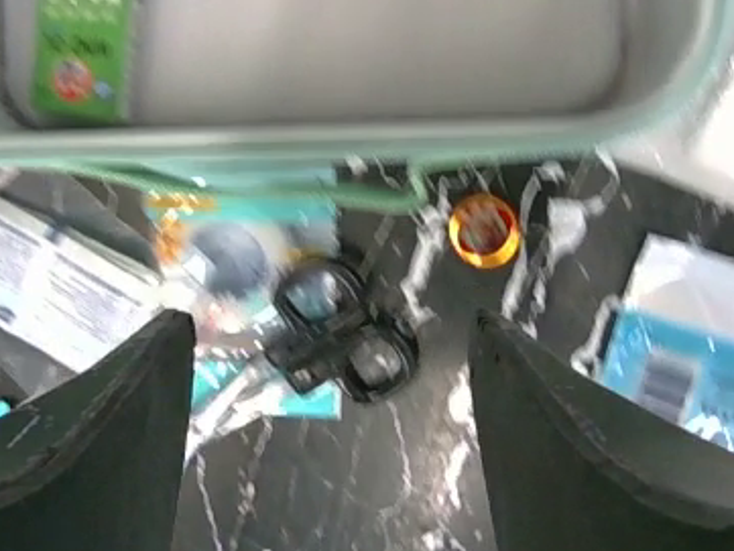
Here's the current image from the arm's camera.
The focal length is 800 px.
distance from point (387, 76) to point (413, 344) (cm) = 10.1
sensor-to-point (413, 344) distance (cm) = 30.6
measured depth of point (90, 458) (cm) = 8.6
point (474, 507) → point (90, 458) length (cm) = 25.0
point (566, 222) camera range (cm) = 29.1
point (27, 525) camera distance (cm) = 6.9
measured distance point (674, 19) to point (27, 525) (cm) = 20.8
point (474, 507)/point (674, 19) farther from lens = point (474, 507)
